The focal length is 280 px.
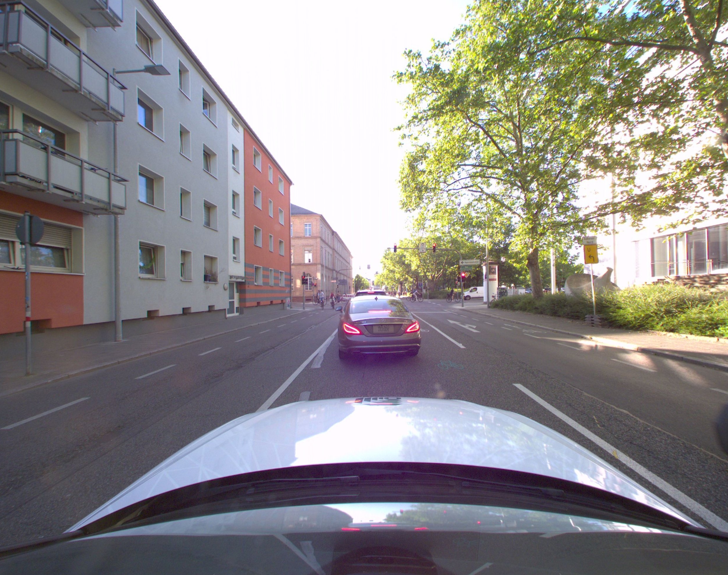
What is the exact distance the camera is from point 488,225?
20.3m

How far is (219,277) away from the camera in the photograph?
51.1 feet

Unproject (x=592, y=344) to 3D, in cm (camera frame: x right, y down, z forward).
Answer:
(650, 159, 784)

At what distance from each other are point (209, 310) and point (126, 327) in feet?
16.4

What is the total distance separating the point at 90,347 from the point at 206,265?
284 inches

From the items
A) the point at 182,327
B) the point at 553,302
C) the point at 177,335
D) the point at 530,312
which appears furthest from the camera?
the point at 530,312

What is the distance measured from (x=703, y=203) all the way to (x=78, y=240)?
700 inches

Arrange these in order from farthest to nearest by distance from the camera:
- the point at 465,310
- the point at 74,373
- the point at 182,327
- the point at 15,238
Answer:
the point at 465,310, the point at 182,327, the point at 15,238, the point at 74,373

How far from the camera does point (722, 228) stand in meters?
7.23

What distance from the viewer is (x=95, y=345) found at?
8.85 meters

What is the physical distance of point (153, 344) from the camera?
8.98 metres

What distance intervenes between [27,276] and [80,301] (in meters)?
1.37

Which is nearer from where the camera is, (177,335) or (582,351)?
(582,351)

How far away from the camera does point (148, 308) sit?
1084 centimetres

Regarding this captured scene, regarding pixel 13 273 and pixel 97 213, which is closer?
pixel 13 273

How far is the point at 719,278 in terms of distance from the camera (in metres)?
13.5

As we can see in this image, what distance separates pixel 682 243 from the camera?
66.9ft

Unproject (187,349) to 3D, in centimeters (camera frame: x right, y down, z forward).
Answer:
(-521, 181, 857)

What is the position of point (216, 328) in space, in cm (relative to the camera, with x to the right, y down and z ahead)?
(-660, 179, 1294)

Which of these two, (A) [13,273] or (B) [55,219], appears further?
(B) [55,219]

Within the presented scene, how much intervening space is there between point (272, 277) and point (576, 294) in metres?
20.3

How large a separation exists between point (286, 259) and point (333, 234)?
31.8 meters

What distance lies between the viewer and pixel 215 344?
9238 millimetres
